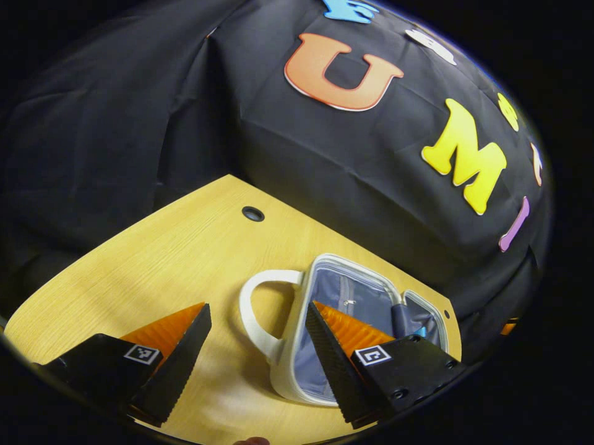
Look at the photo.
Tell me the depth offset from the handle near (247, 308) to point (230, 225). I need it in cm. Number only. -> 16.8
Tell me the depth offset from point (189, 324) to point (276, 136). I need it in cm. Number only. -> 37.1
Please verify whether the lens is less than 30 centimetres from point (232, 126). -> No
Distance, the handle near (247, 308) to point (189, 324) (cm)? Number only. -> 9.7
